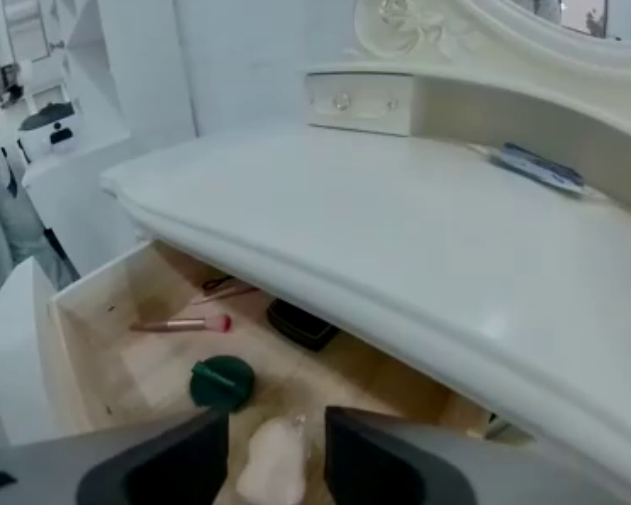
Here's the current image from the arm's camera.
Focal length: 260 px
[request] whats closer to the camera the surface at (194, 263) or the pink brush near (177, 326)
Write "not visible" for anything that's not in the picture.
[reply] The pink brush near (177, 326)
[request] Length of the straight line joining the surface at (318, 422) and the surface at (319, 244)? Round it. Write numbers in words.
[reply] Fourteen centimetres
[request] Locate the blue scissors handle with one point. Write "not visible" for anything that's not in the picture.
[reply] not visible
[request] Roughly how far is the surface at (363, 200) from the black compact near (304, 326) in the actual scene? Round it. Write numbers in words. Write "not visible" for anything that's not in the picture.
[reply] Twelve centimetres
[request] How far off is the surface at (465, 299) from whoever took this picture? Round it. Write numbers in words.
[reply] Nine centimetres
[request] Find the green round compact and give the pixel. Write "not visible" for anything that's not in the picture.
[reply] (221, 380)
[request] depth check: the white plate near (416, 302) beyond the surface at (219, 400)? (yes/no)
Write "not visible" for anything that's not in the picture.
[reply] not visible
